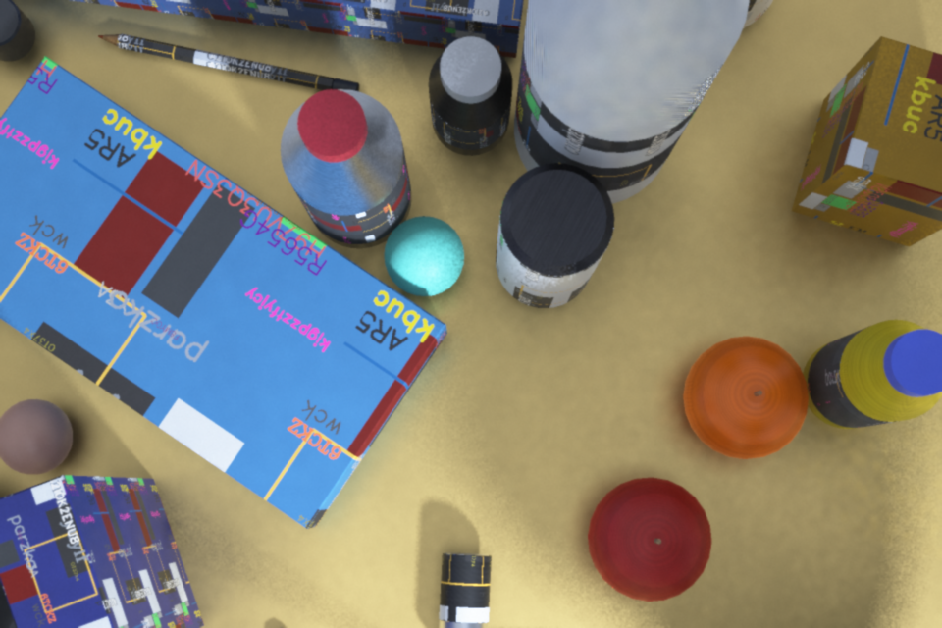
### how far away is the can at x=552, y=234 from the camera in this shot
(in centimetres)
69.9 cm

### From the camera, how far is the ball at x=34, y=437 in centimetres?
78.3 cm

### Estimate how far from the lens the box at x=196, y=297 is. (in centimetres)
78.3 cm

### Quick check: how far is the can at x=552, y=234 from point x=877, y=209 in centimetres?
18.8 cm

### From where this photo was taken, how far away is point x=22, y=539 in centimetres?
63.1 cm

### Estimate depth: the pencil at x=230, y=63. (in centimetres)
83.8 cm

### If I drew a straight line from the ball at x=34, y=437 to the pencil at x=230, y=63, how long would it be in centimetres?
22.8 cm

